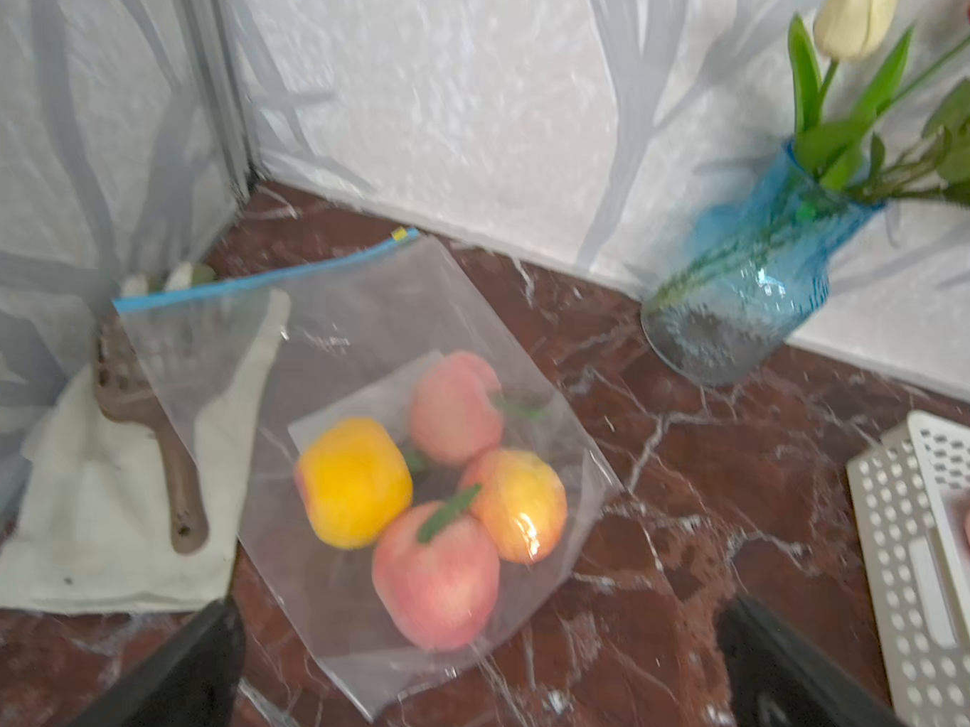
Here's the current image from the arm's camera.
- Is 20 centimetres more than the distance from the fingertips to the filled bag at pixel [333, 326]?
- no
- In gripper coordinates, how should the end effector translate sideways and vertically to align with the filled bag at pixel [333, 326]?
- 13.2 centimetres to the left and 8.6 centimetres down
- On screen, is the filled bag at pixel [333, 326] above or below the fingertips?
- above
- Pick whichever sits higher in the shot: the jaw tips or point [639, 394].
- point [639, 394]
